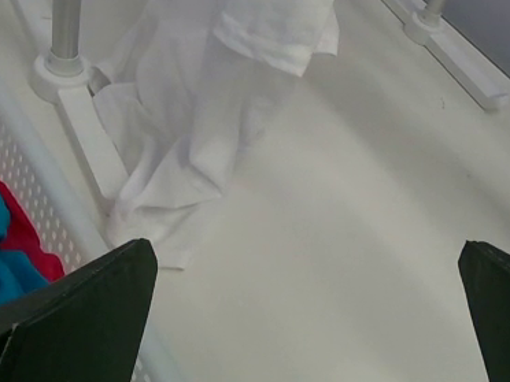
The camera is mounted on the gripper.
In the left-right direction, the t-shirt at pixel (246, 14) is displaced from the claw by 42 mm left.
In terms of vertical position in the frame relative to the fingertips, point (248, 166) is further up.
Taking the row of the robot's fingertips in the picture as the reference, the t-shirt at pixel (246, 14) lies above it.
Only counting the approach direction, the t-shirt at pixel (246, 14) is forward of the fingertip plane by 206 mm.
